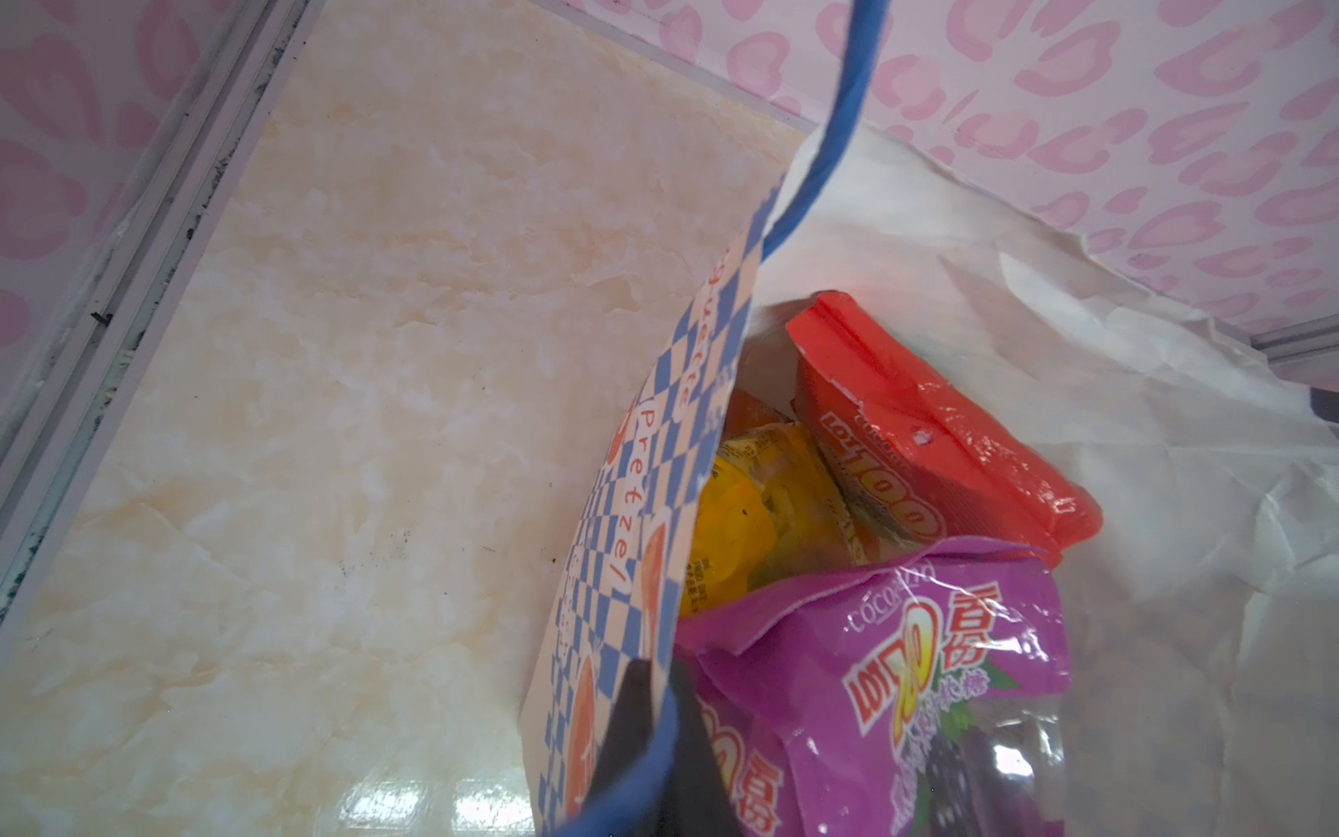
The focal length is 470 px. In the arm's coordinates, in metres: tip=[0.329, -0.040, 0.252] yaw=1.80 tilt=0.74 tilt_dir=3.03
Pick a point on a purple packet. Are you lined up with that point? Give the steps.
Purple packet: pixel (862, 658)
Spot straight below the gripper: (546, 580)
Error right in the picture: about 0.065 m
Error up in the picture: about -0.003 m
Picture right, in the arm's axes = (cos(yaw), sin(yaw)) = (cos(1.80), sin(1.80)) = (-0.227, 0.974)
Picture up, in the arm's axes = (-sin(yaw), cos(yaw)) = (-0.974, -0.227)
Move = error right * picture right + error up * picture up = 0.065 * (-0.227, 0.974) + (-0.003) * (-0.974, -0.227) = (-0.012, 0.064) m
Target = tip + move = (0.329, -0.040) + (-0.012, 0.064) = (0.317, 0.024) m
Length of the move = sqrt((-0.012)^2 + 0.064^2) = 0.065 m
Lined up (within 0.02 m)? 0.065 >= 0.02, so no
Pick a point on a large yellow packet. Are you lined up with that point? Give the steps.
Large yellow packet: pixel (774, 518)
Spot straight below the gripper: (546, 580)
Error right in the picture: about 0.090 m
Error up in the picture: about 0.034 m
Picture right, in the arm's axes = (cos(yaw), sin(yaw)) = (cos(1.80), sin(1.80)) = (-0.227, 0.974)
Picture up, in the arm's axes = (-sin(yaw), cos(yaw)) = (-0.974, -0.227)
Move = error right * picture right + error up * picture up = 0.090 * (-0.227, 0.974) + 0.034 * (-0.974, -0.227) = (-0.054, 0.080) m
Target = tip + move = (0.329, -0.040) + (-0.054, 0.080) = (0.275, 0.040) m
Length of the move = sqrt((-0.054)^2 + 0.080^2) = 0.097 m
Lined up (within 0.02 m)? 0.097 >= 0.02, so no
